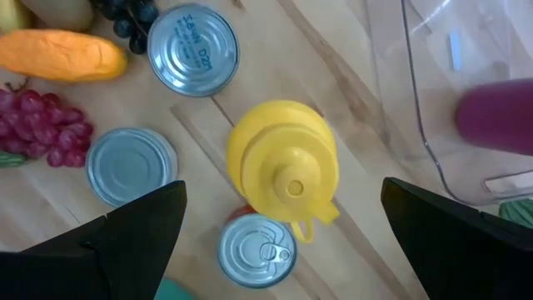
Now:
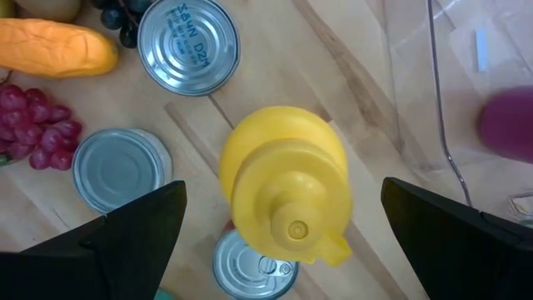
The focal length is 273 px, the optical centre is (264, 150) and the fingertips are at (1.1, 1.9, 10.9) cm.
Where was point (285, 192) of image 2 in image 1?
[284, 163]
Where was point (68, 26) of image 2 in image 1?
[84, 35]
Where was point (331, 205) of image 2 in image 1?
[321, 173]
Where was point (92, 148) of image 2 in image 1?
[105, 147]
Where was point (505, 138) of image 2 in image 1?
[477, 129]
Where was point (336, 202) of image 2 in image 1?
[325, 171]
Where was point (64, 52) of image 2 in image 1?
[81, 58]
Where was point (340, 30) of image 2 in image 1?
[328, 35]
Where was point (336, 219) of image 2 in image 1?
[326, 185]
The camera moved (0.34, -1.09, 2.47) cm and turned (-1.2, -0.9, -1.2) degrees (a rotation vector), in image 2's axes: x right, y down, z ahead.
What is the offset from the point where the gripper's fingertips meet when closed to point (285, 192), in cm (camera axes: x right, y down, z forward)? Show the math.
In image 1: (284, 163)
Lens distortion: small
Without the rotation = (284, 163) rotated by (1.2, 0.9, 1.2) degrees = (288, 158)
Parallax in y = 158 - 192 = -34 px
Pixels from centre = 158 - 150 = 8 px
Depth = (focal length · move down - pixels from centre · move ahead) / parallax = (273 · (-1.09) - 8 · 2.47) / (-34) = (-297.57 - 19.76) / (-34) = -317.33 / (-34) = 9.3 cm
Right of the camera = (x - centre x) · depth / focal length = (285 - 264) · 9.3 / 273 = 0.7 cm
Down from the camera = (y - centre y) · depth / focal length = (192 - 150) · 9.3 / 273 = 1.4 cm
From the fingertips = (right, down, depth) - fingertips = (0.7, 1.4, 9.3) - (1.1, 1.9, 10.9) = (-0.4, -0.5, -1.6) cm
Would the fingertips close on that exact spot? yes
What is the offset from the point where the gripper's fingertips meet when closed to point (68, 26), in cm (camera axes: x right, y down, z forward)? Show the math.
In image 1: (84, 35)
Lens distortion: small
Without the rotation = (84, 35) rotated by (1.2, 0.9, 1.2) degrees = (91, 26)
Parallax in x = 91 - 68 = 23 px
Pixels from centre = 91 - 264 = -173 px
Depth = (focal length · move right - pixels from centre · move ahead) / parallax = (273 · 0.34 - (-173) · 2.47) / 23 = (92.82 - (-427.31)) / 23 = 520.13 / 23 = 22.6 cm
Right of the camera ≈ -16.4 cm
Down from the camera ≈ -10.4 cm
From the fingertips = (right, down, depth) - fingertips = (-16.4, -10.4, 22.6) - (1.1, 1.9, 10.9) = (-17.5, -12.3, 11.7) cm
Would the fingertips close on that exact spot? no
